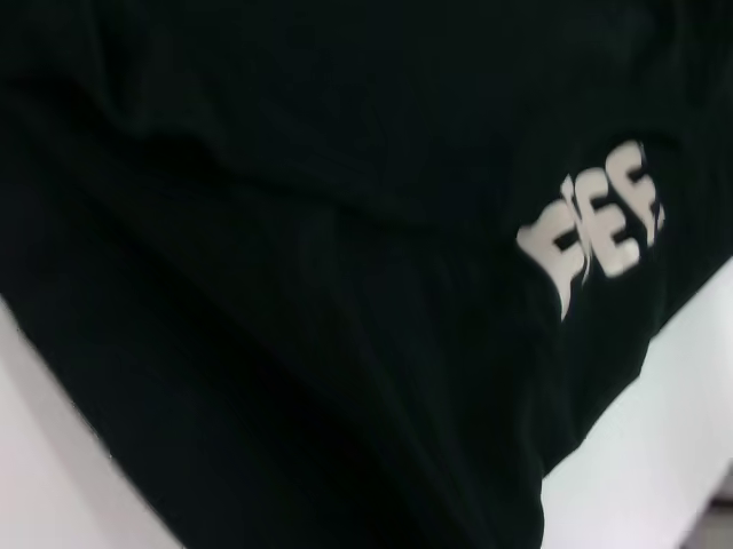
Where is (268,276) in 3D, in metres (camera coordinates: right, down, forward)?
(-0.027, -0.001, 0.207)

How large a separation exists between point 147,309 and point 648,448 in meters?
0.289

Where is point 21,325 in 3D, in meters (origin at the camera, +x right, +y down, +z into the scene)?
(-0.082, 0.011, 0.171)

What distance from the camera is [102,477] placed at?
177 millimetres

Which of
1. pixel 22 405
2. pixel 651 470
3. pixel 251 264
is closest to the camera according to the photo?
pixel 22 405

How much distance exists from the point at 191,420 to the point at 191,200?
0.062m

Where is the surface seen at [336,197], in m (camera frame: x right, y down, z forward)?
(-0.008, -0.028, 0.238)

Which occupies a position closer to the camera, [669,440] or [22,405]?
[22,405]

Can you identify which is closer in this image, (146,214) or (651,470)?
(146,214)

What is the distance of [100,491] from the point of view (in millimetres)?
176

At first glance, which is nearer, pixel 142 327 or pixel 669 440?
pixel 142 327

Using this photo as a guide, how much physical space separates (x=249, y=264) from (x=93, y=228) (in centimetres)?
4.4

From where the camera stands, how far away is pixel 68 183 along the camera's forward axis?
184 millimetres

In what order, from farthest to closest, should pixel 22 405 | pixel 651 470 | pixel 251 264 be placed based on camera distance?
pixel 651 470
pixel 251 264
pixel 22 405

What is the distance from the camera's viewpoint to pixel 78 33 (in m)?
0.181

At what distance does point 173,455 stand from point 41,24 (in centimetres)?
11.6

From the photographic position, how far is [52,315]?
176 mm

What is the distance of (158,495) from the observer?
0.608 ft

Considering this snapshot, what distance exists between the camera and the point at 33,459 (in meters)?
0.166

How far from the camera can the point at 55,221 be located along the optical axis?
0.181 metres

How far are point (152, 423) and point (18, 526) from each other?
3.9 centimetres

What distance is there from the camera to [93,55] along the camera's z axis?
184 millimetres

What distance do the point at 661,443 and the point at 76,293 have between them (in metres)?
0.324
